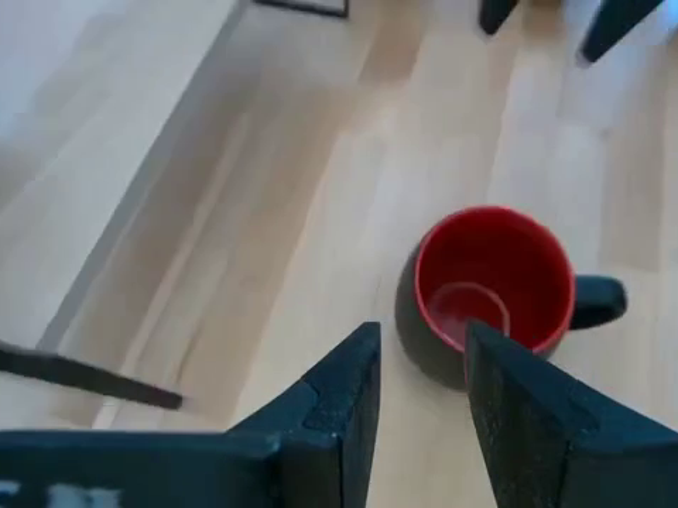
Prompt: For my depth test, please say which of point (660, 141) and point (442, 398) is the farther object.
Response: Of the two, point (660, 141) and point (442, 398), the farther is point (660, 141).

Prompt: Does point (428, 404) appear deeper in the image than point (269, 99)? (yes/no)
Response: no

Prompt: Does point (513, 133) lie beyond 900 mm of the camera? (yes/no)
Response: no

Prompt: Is the camera more than 200 mm away from point (168, 404)? (yes/no)
Response: yes

